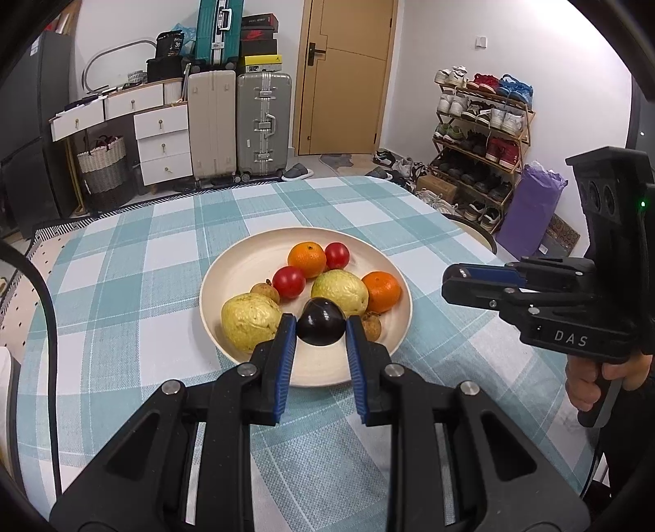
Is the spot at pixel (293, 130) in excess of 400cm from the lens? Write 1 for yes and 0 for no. 0
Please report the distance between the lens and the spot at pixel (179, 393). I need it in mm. I'd say 61mm.
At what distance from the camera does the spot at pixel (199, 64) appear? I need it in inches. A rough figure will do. The camera is 42in from the spot at pixel (199, 64).
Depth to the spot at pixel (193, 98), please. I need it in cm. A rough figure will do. About 113cm.
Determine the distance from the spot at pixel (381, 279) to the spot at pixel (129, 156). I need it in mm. Straight line: 1808mm.
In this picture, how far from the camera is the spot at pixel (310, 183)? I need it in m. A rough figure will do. About 0.49m from the camera.
